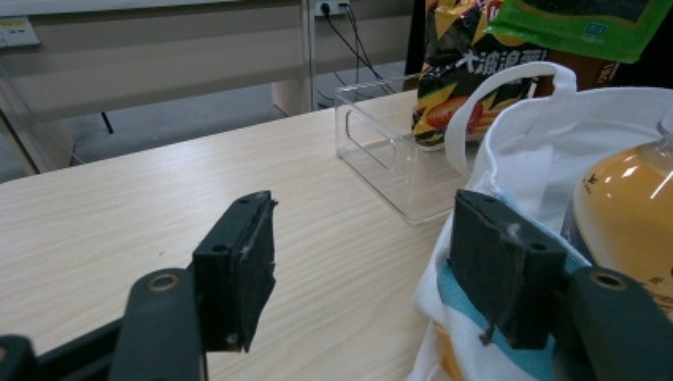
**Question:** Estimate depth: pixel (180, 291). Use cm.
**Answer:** 6.5 cm from the camera.

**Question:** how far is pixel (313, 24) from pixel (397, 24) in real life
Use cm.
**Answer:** It comes to 44.5 cm.

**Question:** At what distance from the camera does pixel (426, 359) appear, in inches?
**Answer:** 7.9 in from the camera.

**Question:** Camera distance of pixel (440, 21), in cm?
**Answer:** Approximately 33.5 cm.

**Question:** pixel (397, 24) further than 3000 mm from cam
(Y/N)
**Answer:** N

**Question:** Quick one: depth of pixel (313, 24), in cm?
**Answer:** Approximately 151.7 cm.

